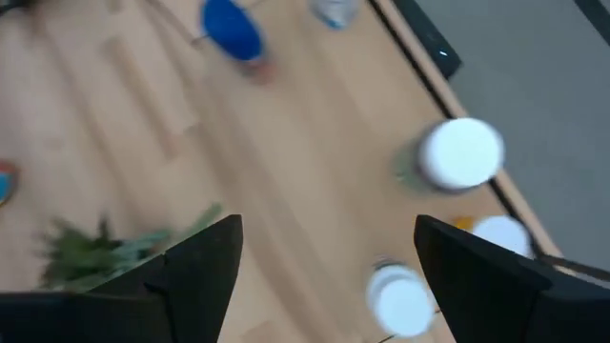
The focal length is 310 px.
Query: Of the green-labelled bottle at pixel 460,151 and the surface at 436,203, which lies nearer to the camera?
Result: The green-labelled bottle at pixel 460,151.
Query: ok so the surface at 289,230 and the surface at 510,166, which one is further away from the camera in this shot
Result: The surface at 510,166.
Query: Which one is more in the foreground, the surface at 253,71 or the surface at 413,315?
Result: The surface at 413,315.
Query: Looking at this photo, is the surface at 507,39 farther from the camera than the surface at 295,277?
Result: Yes.
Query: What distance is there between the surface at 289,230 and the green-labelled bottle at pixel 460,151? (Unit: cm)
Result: 23.0 cm.
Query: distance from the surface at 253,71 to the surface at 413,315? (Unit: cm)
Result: 27.6 cm.
